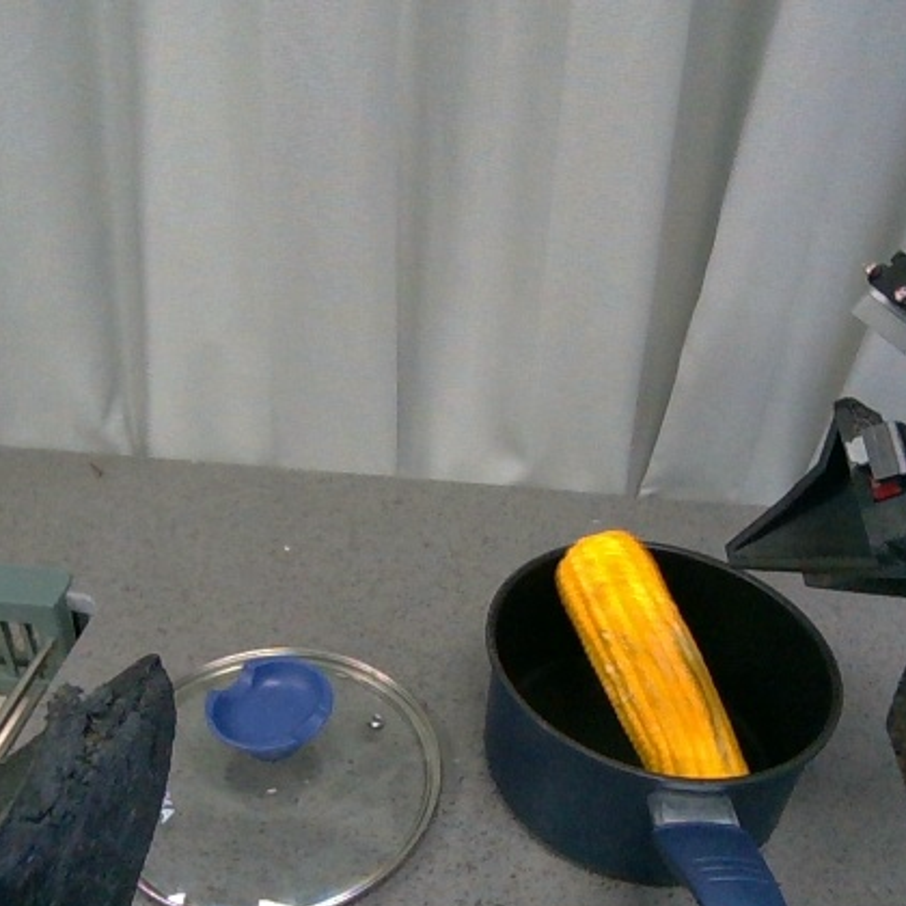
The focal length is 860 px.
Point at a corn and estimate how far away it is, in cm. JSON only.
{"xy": [641, 648], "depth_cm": 39.6}
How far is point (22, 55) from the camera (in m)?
0.546
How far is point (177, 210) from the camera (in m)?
0.594
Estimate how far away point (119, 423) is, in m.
0.703
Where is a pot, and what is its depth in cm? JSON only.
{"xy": [626, 820], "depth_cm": 37.0}
